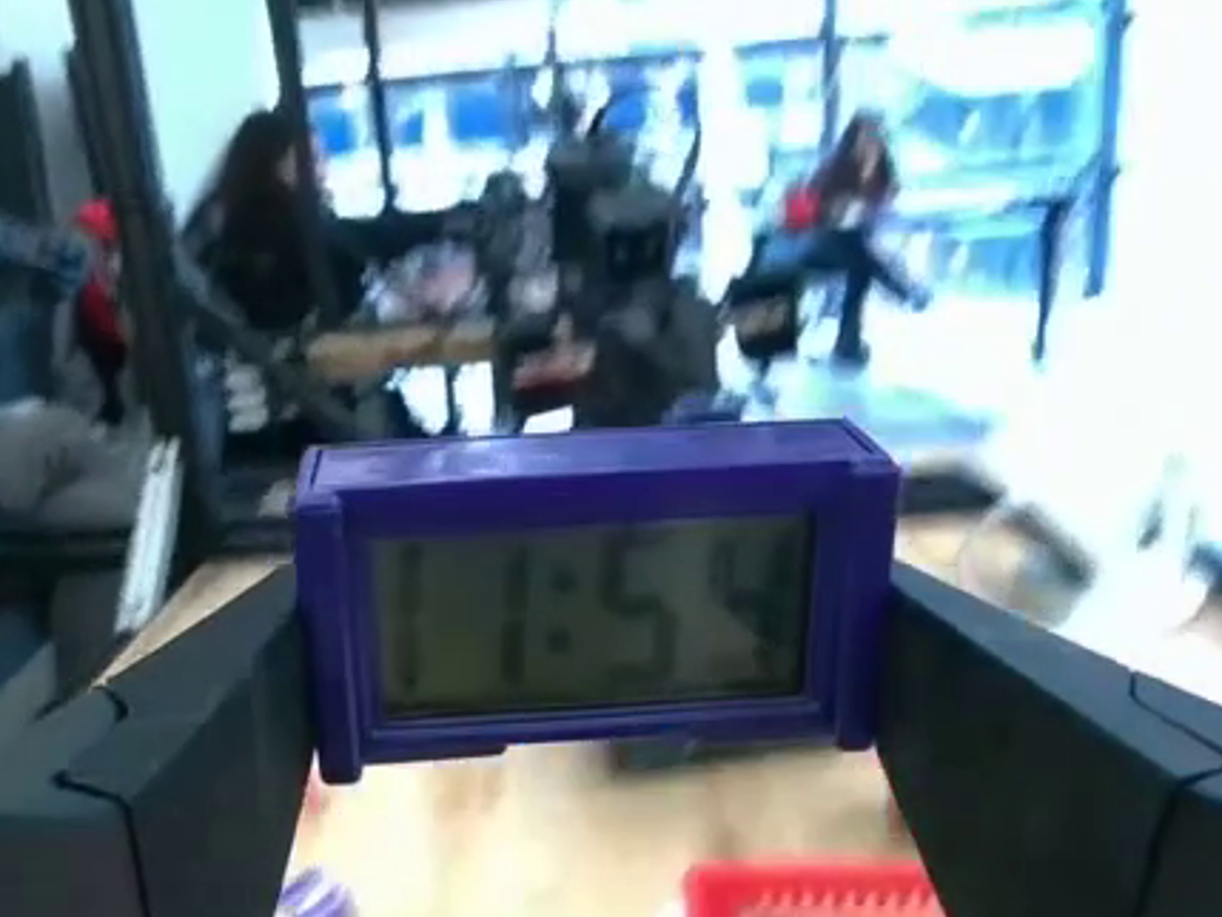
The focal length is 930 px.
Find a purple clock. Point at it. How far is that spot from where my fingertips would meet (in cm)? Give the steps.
Where the fingertips would meet: pixel (609, 612), depth ≈ 10.9 cm
Purple clock: pixel (593, 627), depth ≈ 9.9 cm
Forward = object depth − fingertip depth = 9.9 − 10.9 = -1.0 cm
Right of the fingertips ≈ -0.3 cm
Down from the fingertips ≈ 0.0 cm
Distance = √(forward² + right² + down²) = √((-1.0)² + (-0.3)² + 0.0²) = 1.0 cm
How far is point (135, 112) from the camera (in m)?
0.691
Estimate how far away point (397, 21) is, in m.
3.979
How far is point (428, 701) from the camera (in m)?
0.102
